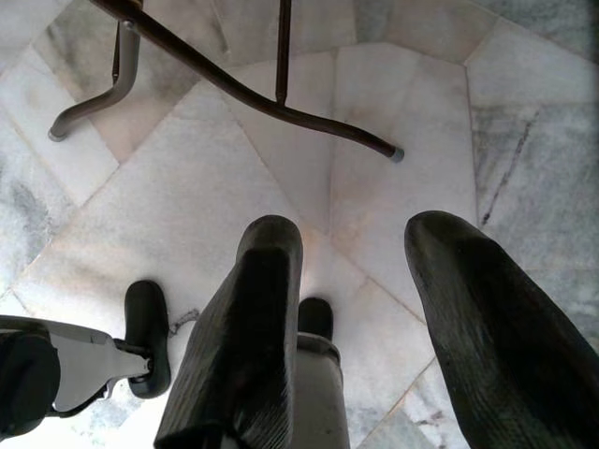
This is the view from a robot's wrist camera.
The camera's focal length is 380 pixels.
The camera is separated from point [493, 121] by 658 millimetres.
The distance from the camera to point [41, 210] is 676 millimetres.
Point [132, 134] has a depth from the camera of 683 millimetres.
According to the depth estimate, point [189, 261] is 648 millimetres from the camera.
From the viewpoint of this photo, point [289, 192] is 654 millimetres away.
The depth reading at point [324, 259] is 639 millimetres.
